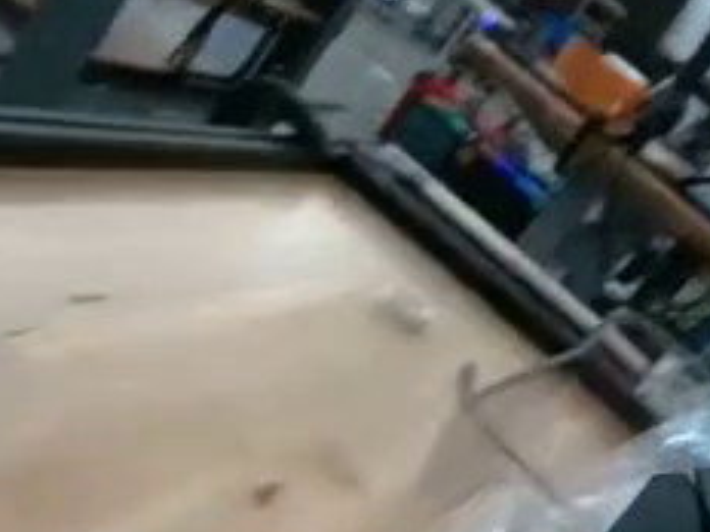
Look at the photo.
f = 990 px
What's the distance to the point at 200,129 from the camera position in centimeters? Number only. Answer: 66.6
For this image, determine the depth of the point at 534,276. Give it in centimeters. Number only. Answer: 84.3
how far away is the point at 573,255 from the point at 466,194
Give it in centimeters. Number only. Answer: 34.4
